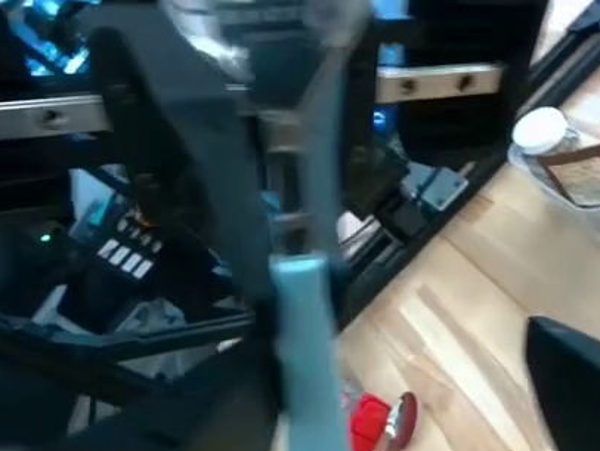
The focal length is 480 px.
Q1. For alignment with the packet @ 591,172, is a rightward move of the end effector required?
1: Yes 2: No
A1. 1

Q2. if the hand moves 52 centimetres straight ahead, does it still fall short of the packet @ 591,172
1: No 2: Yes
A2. 1

